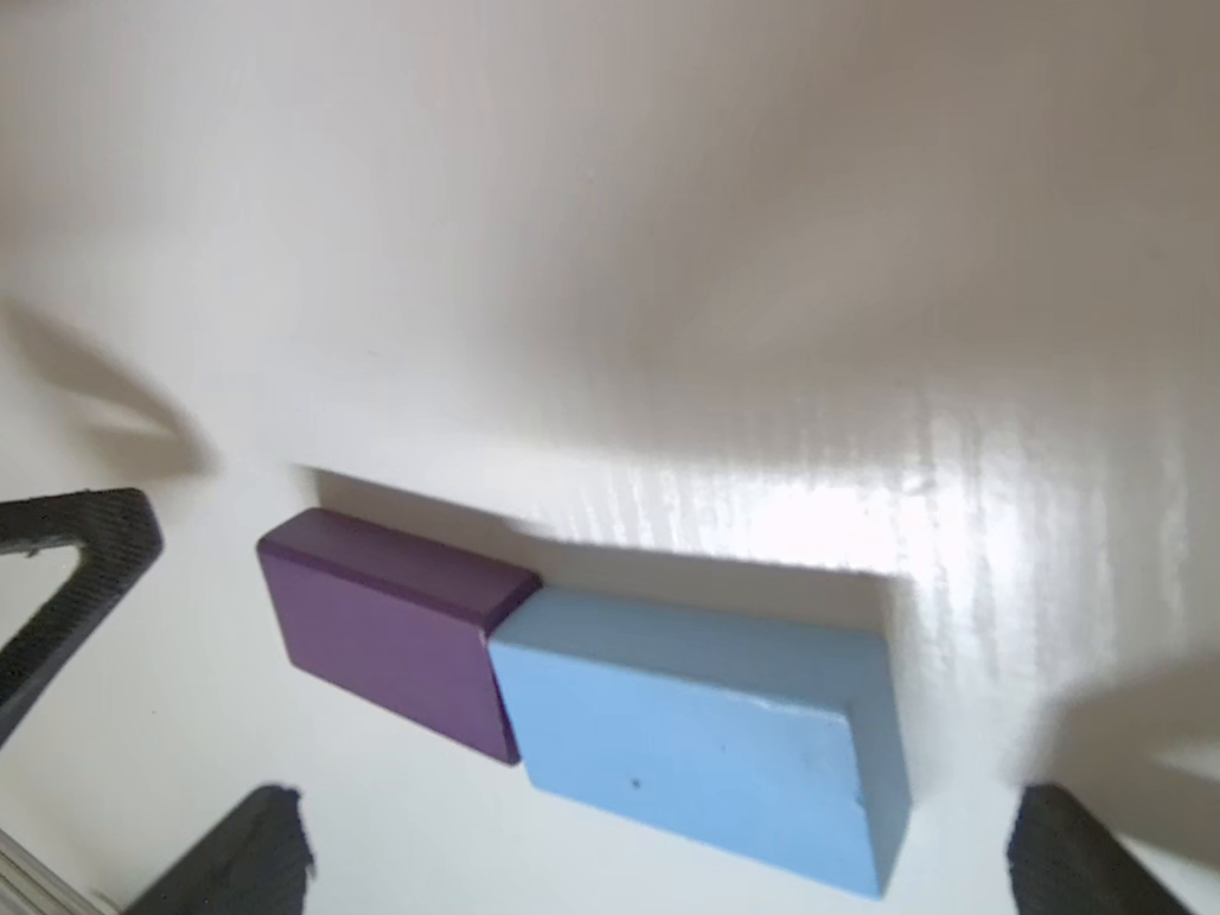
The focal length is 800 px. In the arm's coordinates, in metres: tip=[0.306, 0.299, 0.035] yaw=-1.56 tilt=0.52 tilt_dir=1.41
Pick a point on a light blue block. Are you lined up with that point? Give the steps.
Light blue block: pixel (703, 738)
Spot straight below the gripper: (704, 755)
Error right in the image ≈ 0.000 m
Error up in the image ≈ 0.002 m
Image right, in the arm's axes = (cos(yaw), sin(yaw)) = (cos(-1.56), sin(-1.56)) = (0.011, -1.000)
Image up, in the arm's axes = (-sin(yaw), cos(yaw)) = (1.000, 0.011)
Move = error right · image right + error up · image up = 0.000 · (0.011, -1.000) + 0.002 · (1.000, 0.011) = (0.002, 0.000) m
Goal = tip + move = (0.306, 0.299) + (0.002, 0.000) = (0.308, 0.299) m
Length of the move = √(0.002² + 0.000²) = 0.002 m
Lined up (within 0.02 m)? 0.002 < 0.02, so yes
